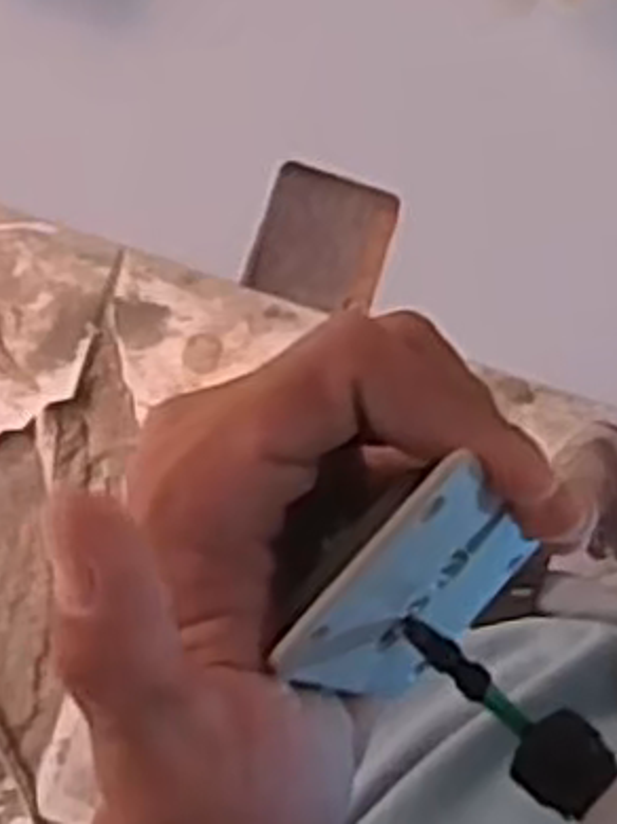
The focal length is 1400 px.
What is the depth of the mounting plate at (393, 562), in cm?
29.2
